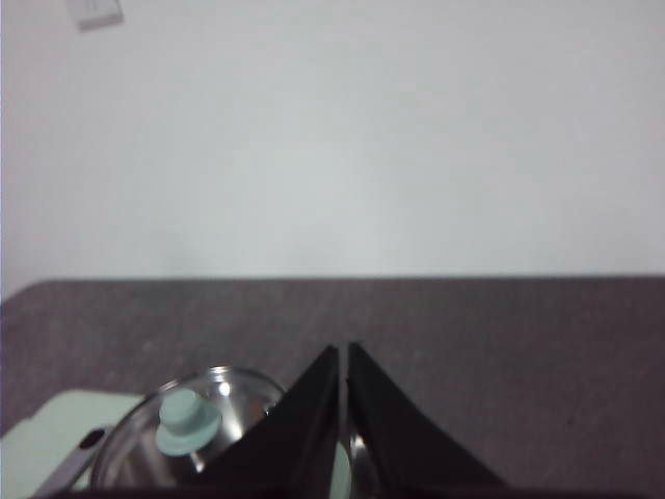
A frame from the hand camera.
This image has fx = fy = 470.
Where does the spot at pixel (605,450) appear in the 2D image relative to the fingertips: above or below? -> below
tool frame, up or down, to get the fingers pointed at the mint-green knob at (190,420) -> down
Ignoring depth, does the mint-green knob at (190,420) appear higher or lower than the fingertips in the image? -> lower
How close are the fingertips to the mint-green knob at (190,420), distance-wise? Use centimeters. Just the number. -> 25.8
